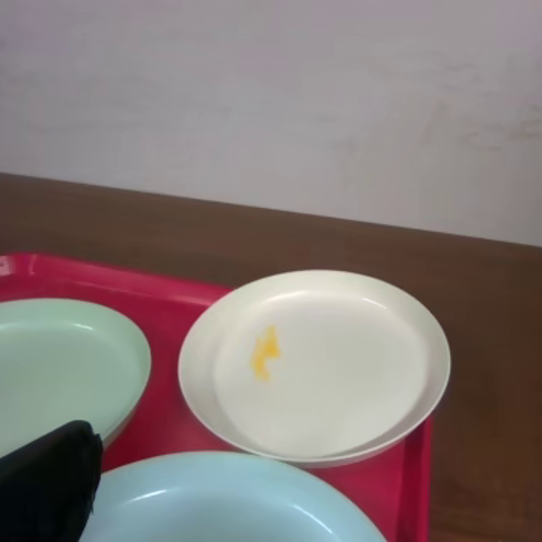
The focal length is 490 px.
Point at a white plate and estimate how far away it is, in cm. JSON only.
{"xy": [312, 401], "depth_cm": 32.8}
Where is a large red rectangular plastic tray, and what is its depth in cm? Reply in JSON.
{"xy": [161, 301], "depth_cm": 43.0}
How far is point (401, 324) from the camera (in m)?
0.384
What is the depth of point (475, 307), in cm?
46.9
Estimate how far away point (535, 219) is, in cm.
60.0
